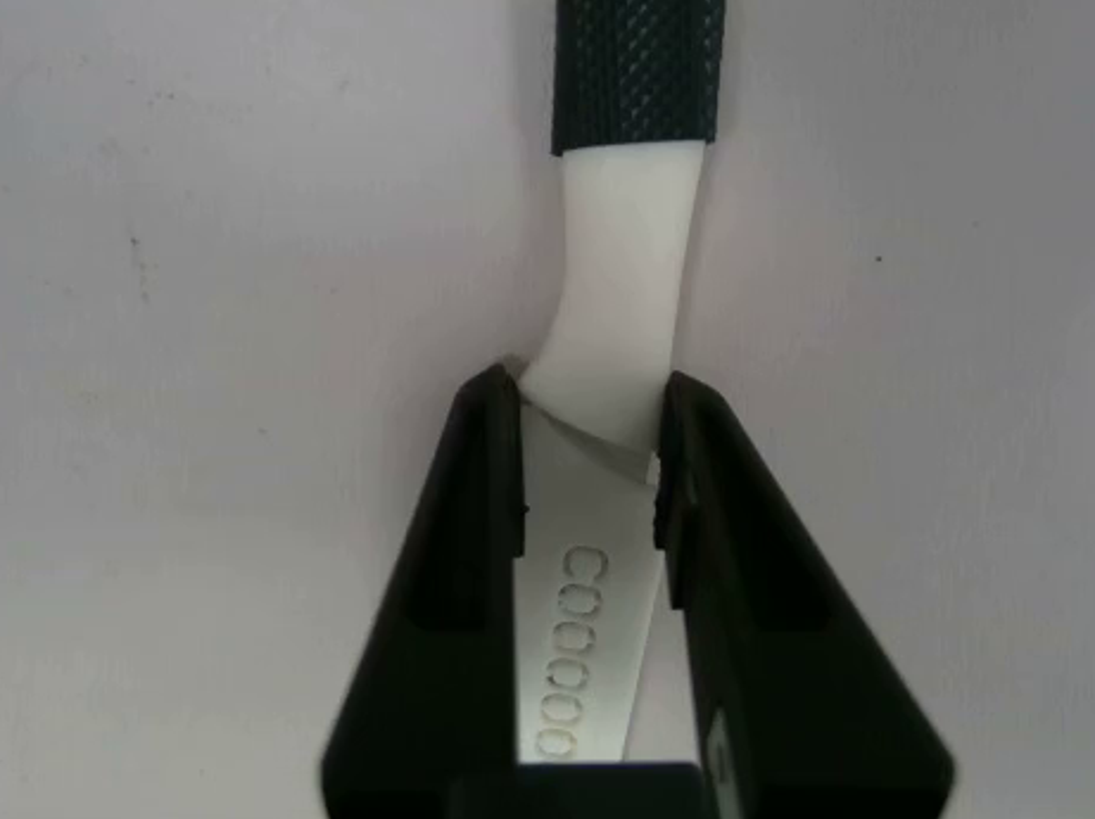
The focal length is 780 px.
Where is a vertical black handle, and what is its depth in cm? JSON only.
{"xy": [637, 36], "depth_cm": 10.0}
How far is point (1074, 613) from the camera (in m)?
0.145
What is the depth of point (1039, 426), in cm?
13.0
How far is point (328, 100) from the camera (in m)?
0.111
